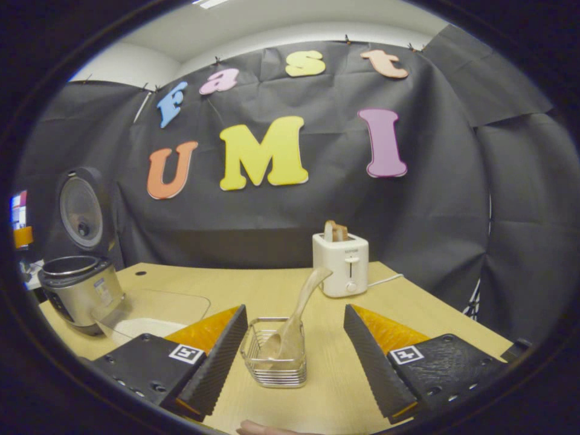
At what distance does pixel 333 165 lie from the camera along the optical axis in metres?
0.658

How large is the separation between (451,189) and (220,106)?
1.073 m

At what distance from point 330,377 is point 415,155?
76.3 centimetres

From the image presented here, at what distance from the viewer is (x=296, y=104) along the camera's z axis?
700 mm

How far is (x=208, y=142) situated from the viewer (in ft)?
2.660

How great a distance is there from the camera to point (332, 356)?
23.3 centimetres

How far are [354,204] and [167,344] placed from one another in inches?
26.40

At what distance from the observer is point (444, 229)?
0.565 metres

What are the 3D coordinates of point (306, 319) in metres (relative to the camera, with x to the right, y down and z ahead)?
(0.033, 0.240, 0.366)

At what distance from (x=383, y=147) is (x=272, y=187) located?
43.6 cm

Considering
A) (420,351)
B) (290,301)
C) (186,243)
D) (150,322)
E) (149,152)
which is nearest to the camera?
(420,351)

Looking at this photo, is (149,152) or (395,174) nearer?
(395,174)

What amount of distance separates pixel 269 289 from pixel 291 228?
26.0 cm

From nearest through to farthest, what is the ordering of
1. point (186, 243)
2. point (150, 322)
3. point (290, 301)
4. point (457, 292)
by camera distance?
point (150, 322)
point (290, 301)
point (457, 292)
point (186, 243)

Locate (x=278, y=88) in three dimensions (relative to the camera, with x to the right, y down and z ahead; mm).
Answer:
(-53, -668, 722)

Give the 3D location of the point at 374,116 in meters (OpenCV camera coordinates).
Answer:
(0.309, -0.435, 0.607)

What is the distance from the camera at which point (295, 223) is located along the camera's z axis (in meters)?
0.703

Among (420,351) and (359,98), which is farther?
(359,98)

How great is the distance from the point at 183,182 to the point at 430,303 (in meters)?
1.036

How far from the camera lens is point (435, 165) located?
1.848 ft

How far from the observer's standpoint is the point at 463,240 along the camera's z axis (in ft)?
1.730

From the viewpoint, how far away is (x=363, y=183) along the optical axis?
641 millimetres
